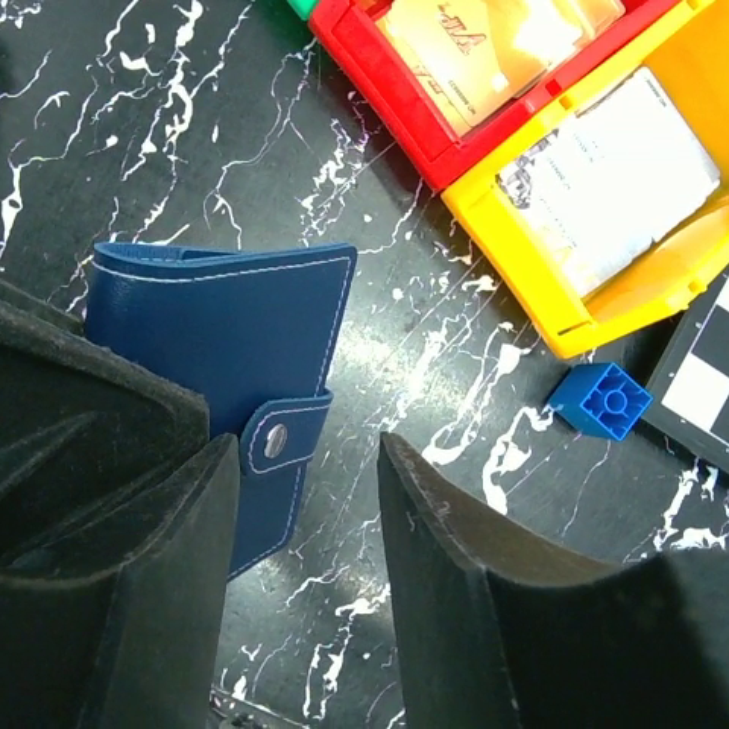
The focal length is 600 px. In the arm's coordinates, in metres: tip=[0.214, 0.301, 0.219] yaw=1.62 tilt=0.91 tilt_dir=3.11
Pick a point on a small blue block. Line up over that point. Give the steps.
Small blue block: pixel (597, 398)
Going straight down, the gripper lands at: (302, 444)
Error right in the image ≈ 0.180 m
Error up in the image ≈ 0.011 m
Image right, in the arm's axes = (cos(yaw), sin(yaw)) = (cos(1.62), sin(1.62)) = (-0.049, 0.999)
Image up, in the arm's axes = (-sin(yaw), cos(yaw)) = (-0.999, -0.049)
Move = error right · image right + error up · image up = 0.180 · (-0.049, 0.999) + 0.011 · (-0.999, -0.049) = (-0.020, 0.179) m
Goal = tip + move = (0.214, 0.301) + (-0.020, 0.179) = (0.194, 0.480) m
Length of the move = √((-0.020)² + 0.179²) = 0.180 m
Lined up already (within 0.02 m)? 0.180 ≥ 0.02, so no
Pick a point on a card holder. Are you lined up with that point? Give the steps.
Card holder: pixel (240, 327)
Going straight down, the gripper lands at: (302, 444)
Error right in the image ≈ -0.017 m
Error up in the image ≈ 0.028 m
Image right, in the arm's axes = (cos(yaw), sin(yaw)) = (cos(1.62), sin(1.62)) = (-0.049, 0.999)
Image up, in the arm's axes = (-sin(yaw), cos(yaw)) = (-0.999, -0.049)
Move = error right · image right + error up · image up = -0.017 · (-0.049, 0.999) + 0.028 · (-0.999, -0.049) = (-0.027, -0.018) m
Goal = tip + move = (0.214, 0.301) + (-0.027, -0.018) = (0.187, 0.283) m
Length of the move = √((-0.027)² + (-0.018)²) = 0.032 m
Lined up (within 0.02 m)? 0.032 ≥ 0.02, so no
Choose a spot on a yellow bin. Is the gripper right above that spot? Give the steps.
Yellow bin: pixel (723, 59)
Going straight down, the gripper lands at: (302, 444)
Error right in the image ≈ 0.249 m
Error up in the image ≈ 0.202 m
Image right, in the arm's axes = (cos(yaw), sin(yaw)) = (cos(1.62), sin(1.62)) = (-0.049, 0.999)
Image up, in the arm's axes = (-sin(yaw), cos(yaw)) = (-0.999, -0.049)
Move = error right · image right + error up · image up = 0.249 · (-0.049, 0.999) + 0.202 · (-0.999, -0.049) = (-0.214, 0.239) m
Goal = tip + move = (0.214, 0.301) + (-0.214, 0.239) = (0.000, 0.540) m
Length of the move = √((-0.214)² + 0.239²) = 0.321 m
Lined up (within 0.02 m)? 0.321 ≥ 0.02, so no
